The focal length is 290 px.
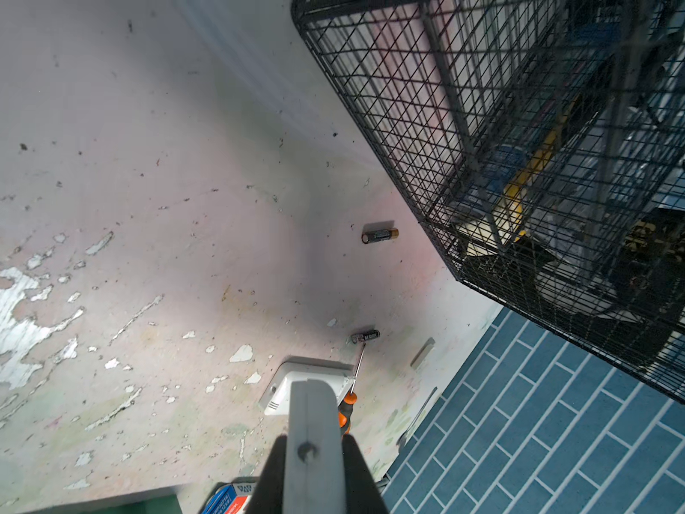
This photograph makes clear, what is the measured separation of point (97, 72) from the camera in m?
0.12

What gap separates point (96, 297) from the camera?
14.9 cm

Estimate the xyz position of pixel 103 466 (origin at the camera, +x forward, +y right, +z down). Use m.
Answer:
(0.188, -0.180, 0.147)

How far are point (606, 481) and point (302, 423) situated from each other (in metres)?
0.80

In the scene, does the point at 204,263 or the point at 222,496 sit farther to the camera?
the point at 222,496

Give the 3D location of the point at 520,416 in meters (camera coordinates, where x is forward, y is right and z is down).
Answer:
(0.670, 0.397, 0.339)

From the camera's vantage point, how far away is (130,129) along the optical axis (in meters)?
0.14

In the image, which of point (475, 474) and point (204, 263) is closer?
point (204, 263)

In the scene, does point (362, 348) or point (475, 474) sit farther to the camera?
point (475, 474)

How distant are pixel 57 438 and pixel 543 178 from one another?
0.42 meters

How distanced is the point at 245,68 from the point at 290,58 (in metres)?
0.03

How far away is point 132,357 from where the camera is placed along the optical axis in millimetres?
174

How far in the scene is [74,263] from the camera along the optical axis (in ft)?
0.45

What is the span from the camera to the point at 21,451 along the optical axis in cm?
14.8

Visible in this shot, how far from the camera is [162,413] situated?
205 millimetres

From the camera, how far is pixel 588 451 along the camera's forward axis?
597mm

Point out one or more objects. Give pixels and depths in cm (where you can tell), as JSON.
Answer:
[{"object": "desk", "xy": [90, 178], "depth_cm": 13.1}, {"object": "wire basket", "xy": [536, 133]}]

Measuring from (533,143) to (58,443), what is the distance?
44.5 cm
